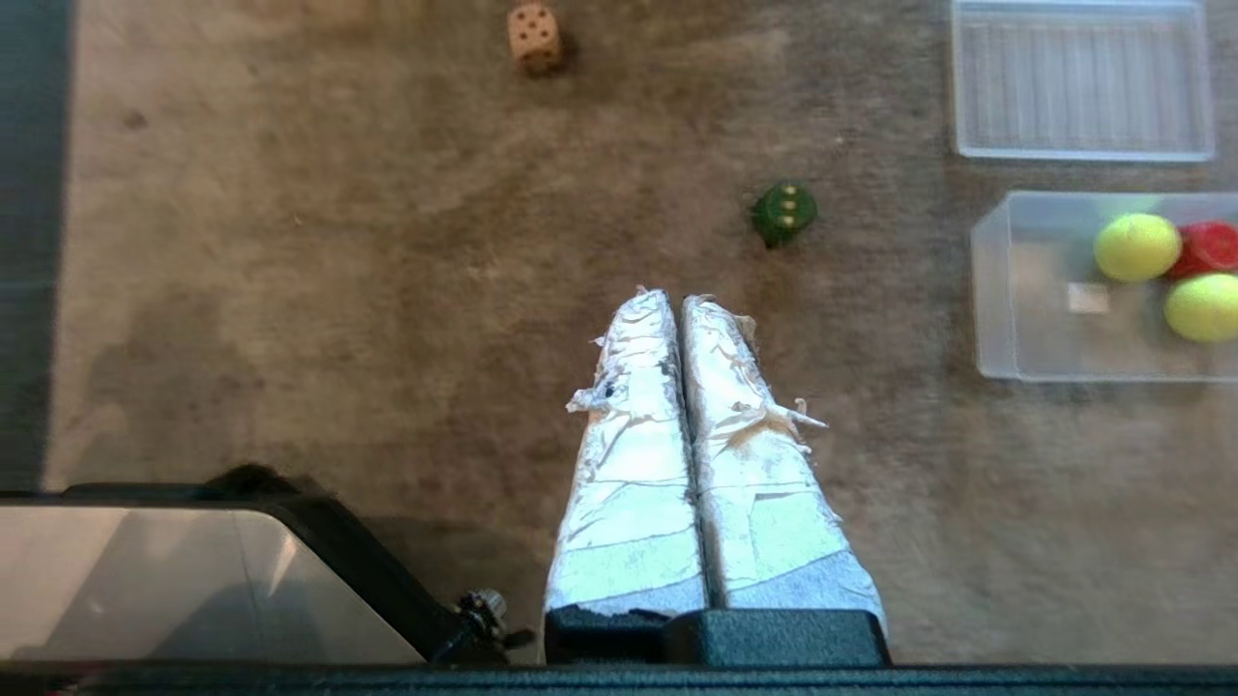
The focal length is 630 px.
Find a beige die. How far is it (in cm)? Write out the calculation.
Position in the image: (534, 38)
Edges: (510, 42), (558, 33)
Span in the image = sqrt((558 - 510)**2 + (42 - 33)**2) = 49 px
True span ~ 5.1 cm
Distance = focal length * true span / span in the image = 630 * 5.1 / 49 = 65.6 cm
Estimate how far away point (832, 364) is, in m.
0.65
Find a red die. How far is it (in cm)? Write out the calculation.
Position in the image: (1208, 246)
Edges: (1203, 221), (1203, 273)
Span in the image = 273 - 221 = 52 px
True span ~ 5.2 cm
Distance = focal length * true span / span in the image = 630 * 5.2 / 52 = 63.0 cm
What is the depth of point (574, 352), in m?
0.65
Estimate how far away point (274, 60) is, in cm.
68.8
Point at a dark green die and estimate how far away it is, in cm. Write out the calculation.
Position in the image: (783, 213)
Edges: (755, 231), (809, 191)
Span in the image = sqrt((809 - 755)**2 + (231 - 191)**2) = 67 px
True span ~ 6.5 cm
Distance = focal length * true span / span in the image = 630 * 6.5 / 67 = 61.1 cm
